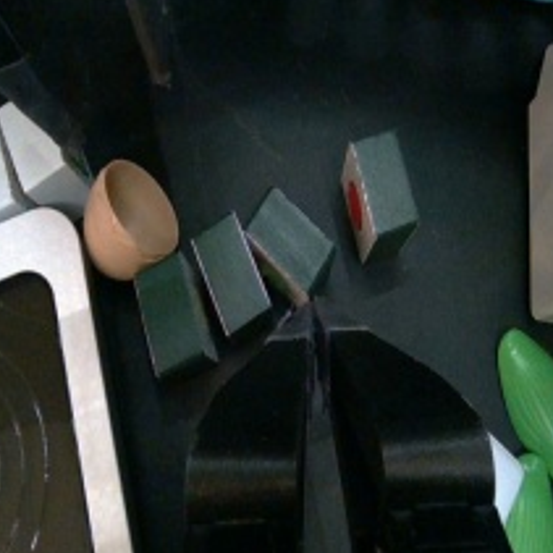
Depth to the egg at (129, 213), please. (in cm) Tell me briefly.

From the viewpoint of this photo, the egg at (129, 213) is 19.0 cm away.

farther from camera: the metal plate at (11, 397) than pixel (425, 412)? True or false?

True.

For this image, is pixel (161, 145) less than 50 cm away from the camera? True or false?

True.

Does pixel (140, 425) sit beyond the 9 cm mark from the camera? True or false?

True.

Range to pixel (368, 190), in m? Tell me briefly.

The range from the camera to pixel (368, 190) is 0.180 m.

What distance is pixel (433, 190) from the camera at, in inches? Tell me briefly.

Pixel (433, 190) is at a depth of 8.6 in.

